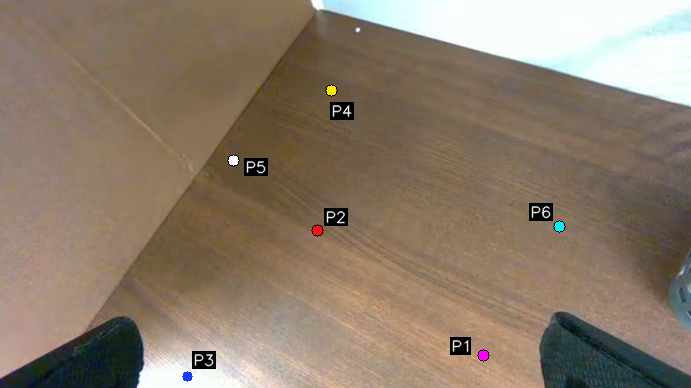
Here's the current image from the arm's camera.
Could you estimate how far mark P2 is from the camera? 61.4 cm.
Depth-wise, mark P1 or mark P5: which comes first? Mark P1.
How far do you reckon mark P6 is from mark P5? 53.3 cm.
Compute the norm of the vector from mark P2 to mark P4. 27.5 cm.
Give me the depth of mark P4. 73.0 cm.
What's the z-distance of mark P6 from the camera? 54.6 cm.
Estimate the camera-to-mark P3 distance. 55.6 cm.
